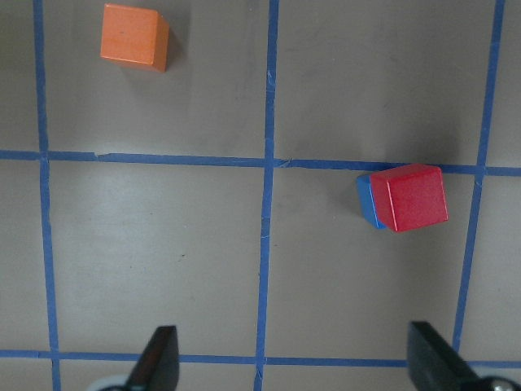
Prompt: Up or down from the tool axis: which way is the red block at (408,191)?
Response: up

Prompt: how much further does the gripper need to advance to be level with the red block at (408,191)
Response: about 183 millimeters

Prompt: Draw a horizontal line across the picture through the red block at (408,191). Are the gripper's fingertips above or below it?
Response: below

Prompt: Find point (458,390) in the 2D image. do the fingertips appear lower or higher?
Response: higher

